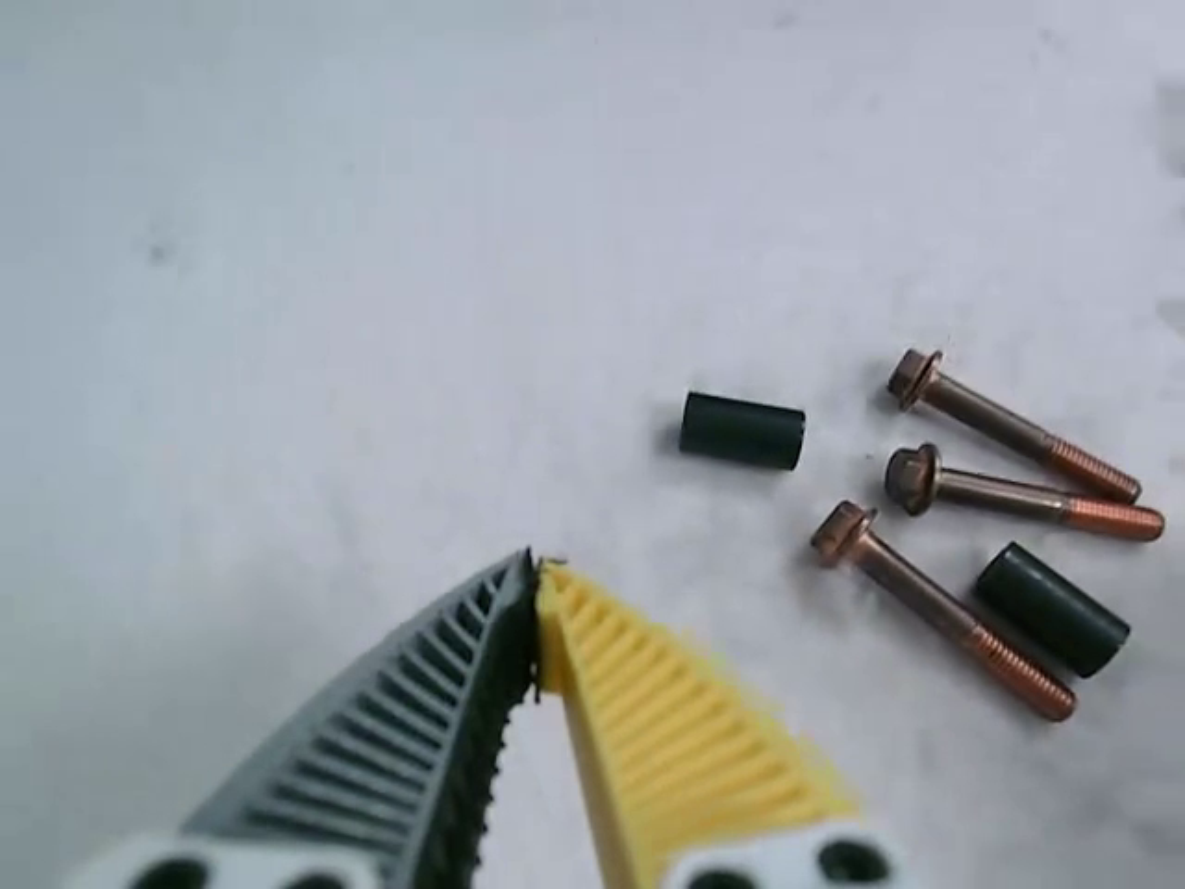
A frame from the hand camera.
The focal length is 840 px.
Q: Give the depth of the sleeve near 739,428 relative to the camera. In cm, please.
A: 21.7 cm
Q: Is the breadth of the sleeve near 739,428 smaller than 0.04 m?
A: yes
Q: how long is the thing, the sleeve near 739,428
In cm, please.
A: 3.1 cm
